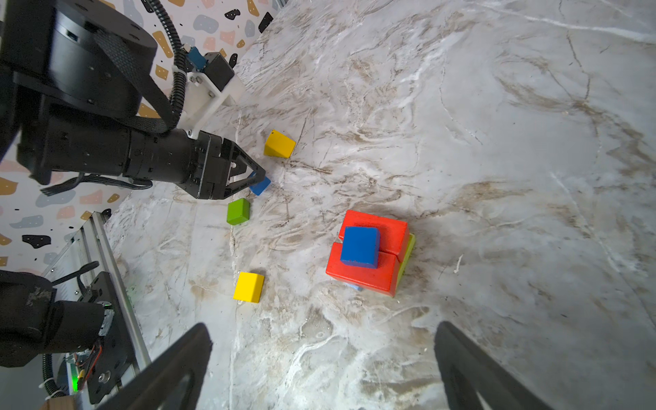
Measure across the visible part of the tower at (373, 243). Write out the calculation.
Real size ≈ 6.3 cm
Edge pixels: (357, 287), (384, 217)
Size in the image = √((384 − 357)² + (287 − 217)²) = 75 px
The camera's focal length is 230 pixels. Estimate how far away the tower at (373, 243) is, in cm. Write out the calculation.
Distance = focal length × real size / size in the image = 230 × 6.3 / 75 = 19.3 cm
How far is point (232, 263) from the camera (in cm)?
32.2
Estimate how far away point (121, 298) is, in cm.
38.5
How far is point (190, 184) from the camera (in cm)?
25.6
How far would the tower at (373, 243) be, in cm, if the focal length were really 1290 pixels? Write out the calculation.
Distance = focal length × real size / size in the image = 1290 × 6.3 / 75 = 108.4 cm
